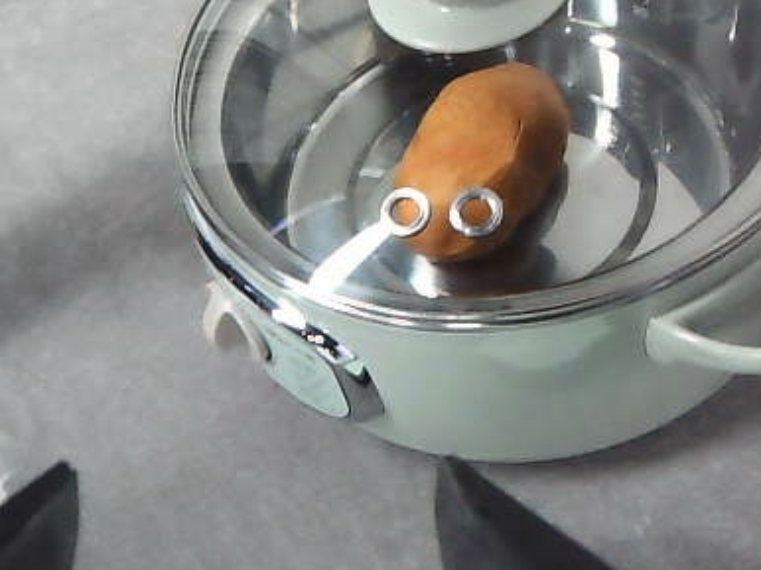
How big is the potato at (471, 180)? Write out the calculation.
Actual size ~ 8.9 cm
Edges: (431, 257), (532, 67)
Size in pixels = sqrt((532 - 431)**2 + (257 - 67)**2) = 215 px
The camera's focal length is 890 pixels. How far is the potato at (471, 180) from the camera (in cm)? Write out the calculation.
Depth = focal length * actual size / size in pixels = 890 * 8.9 / 215 = 36.8 cm
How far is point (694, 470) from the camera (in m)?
0.36
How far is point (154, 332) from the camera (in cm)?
47.1
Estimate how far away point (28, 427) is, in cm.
46.3
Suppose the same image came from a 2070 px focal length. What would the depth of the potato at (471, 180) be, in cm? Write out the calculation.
Depth = focal length * actual size / size in pixels = 2070 * 8.9 / 215 = 85.7 cm
